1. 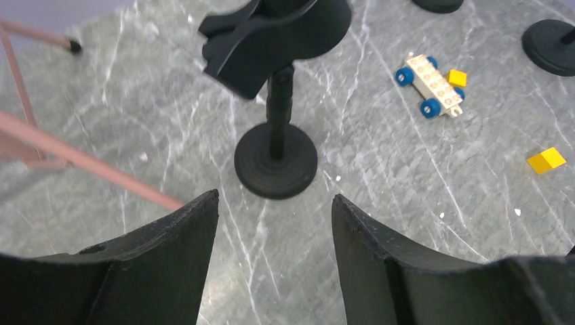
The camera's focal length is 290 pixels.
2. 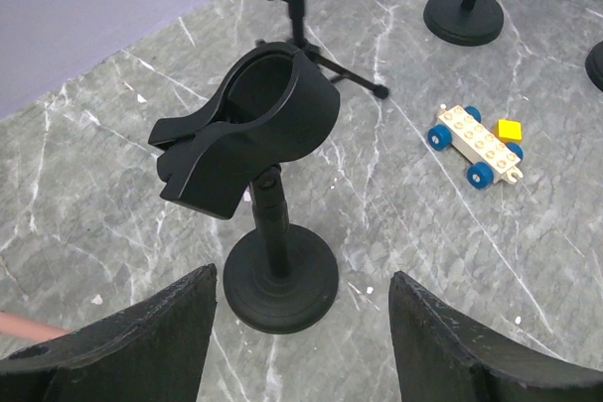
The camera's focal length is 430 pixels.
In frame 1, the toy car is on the right.
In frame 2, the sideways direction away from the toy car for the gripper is left.
